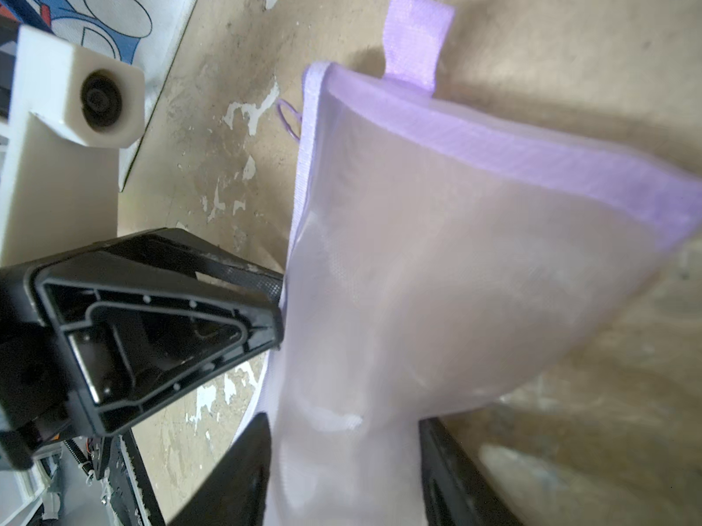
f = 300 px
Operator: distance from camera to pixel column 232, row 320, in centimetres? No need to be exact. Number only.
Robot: 11
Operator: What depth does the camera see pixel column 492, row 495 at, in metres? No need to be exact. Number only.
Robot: 0.06
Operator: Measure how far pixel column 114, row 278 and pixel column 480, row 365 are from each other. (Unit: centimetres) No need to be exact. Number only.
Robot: 13
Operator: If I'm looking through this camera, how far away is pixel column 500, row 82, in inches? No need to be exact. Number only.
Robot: 3
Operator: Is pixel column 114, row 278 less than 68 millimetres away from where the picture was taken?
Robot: nope
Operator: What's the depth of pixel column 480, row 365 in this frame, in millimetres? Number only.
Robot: 90
